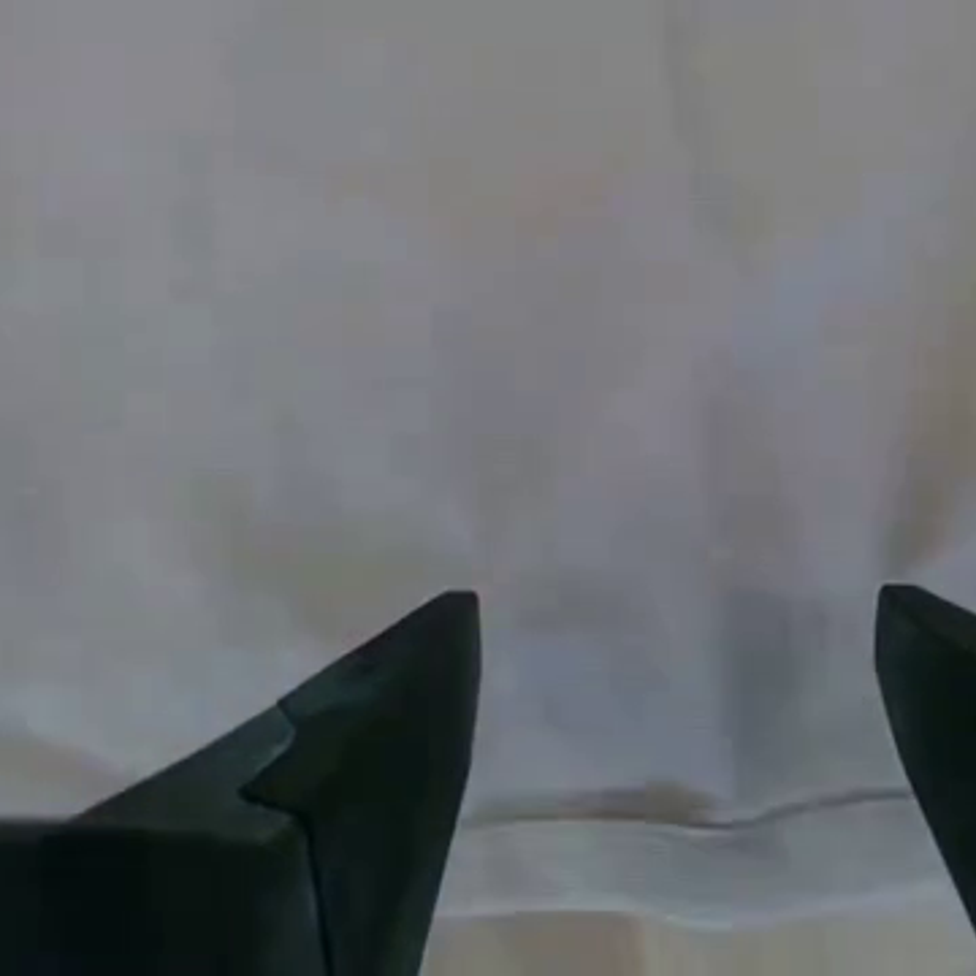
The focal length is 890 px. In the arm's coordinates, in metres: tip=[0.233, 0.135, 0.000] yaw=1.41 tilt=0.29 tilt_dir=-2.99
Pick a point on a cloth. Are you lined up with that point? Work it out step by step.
Cloth: pixel (665, 315)
Spot straight below the gripper: (684, 627)
Error right in the picture ≈ -0.003 m
Error up in the picture ≈ 0.040 m
Picture right, in the arm's axes = (cos(yaw), sin(yaw)) = (cos(1.41), sin(1.41)) = (0.160, 0.987)
Picture up, in the arm's axes = (-sin(yaw), cos(yaw)) = (-0.987, 0.160)
Move = error right × picture right + error up × picture up = -0.003 × (0.160, 0.987) + 0.040 × (-0.987, 0.160) = (-0.040, 0.003) m
New position = tip + move = (0.233, 0.135) + (-0.040, 0.003) = (0.193, 0.138) m
Distance to move = √((-0.040)² + 0.003²) = 0.040 m
Lined up (within 0.02 m)? 0.040 ≥ 0.02, so no
